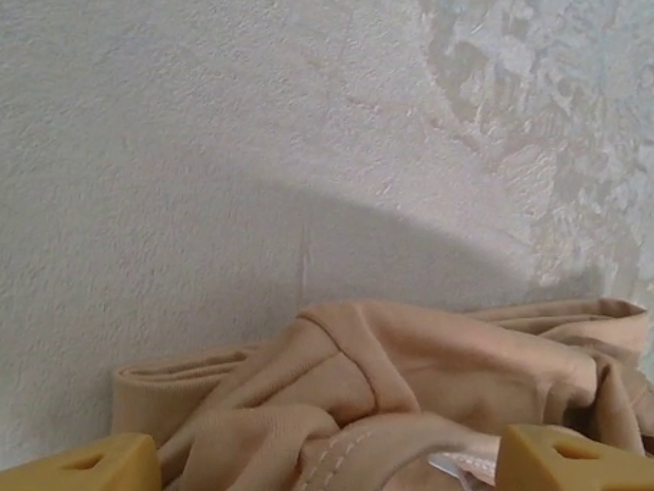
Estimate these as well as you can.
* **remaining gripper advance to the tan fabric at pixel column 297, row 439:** 0.3 inches
